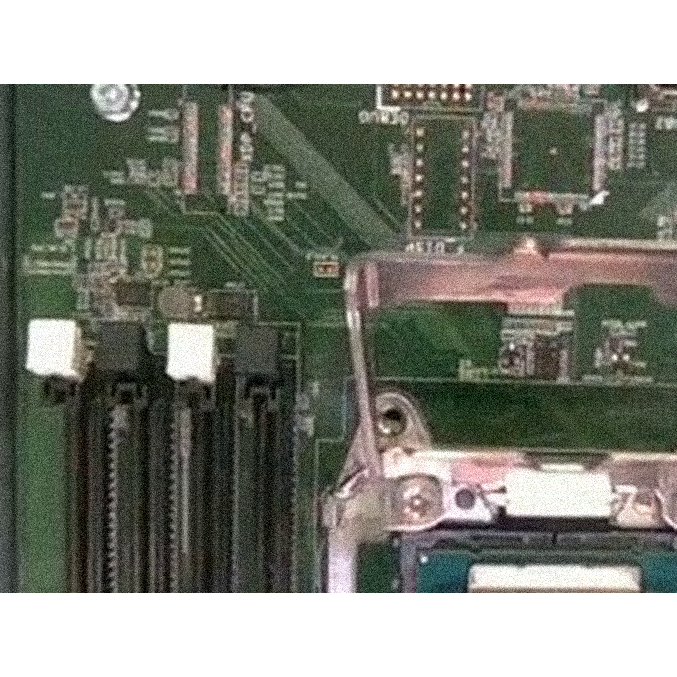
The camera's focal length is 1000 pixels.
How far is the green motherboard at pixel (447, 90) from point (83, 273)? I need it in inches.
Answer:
Approx. 2.7 inches.
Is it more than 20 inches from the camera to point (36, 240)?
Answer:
No.
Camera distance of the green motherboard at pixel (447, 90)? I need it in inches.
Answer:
Approx. 6.5 inches.
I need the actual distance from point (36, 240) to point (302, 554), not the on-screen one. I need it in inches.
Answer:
Approx. 2.7 inches.
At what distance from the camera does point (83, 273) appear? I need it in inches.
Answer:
Approx. 6.9 inches.
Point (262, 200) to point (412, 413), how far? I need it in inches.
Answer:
Approx. 1.7 inches.
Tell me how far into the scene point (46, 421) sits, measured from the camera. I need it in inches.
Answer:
Approx. 6.9 inches.
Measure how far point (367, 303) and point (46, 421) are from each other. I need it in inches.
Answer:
Approx. 2.2 inches.
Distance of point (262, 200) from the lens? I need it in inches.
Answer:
Approx. 6.7 inches.
